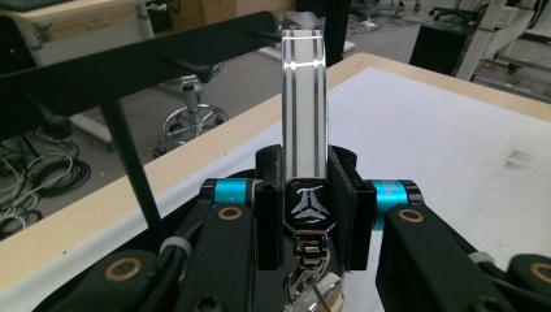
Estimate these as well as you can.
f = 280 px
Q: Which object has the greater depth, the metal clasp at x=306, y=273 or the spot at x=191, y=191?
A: The spot at x=191, y=191
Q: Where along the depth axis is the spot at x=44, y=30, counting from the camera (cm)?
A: 129.2 centimeters
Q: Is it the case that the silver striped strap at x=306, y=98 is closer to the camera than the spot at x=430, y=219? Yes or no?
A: No
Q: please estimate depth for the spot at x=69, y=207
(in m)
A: 0.332 meters
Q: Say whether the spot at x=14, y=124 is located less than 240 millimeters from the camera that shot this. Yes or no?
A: Yes
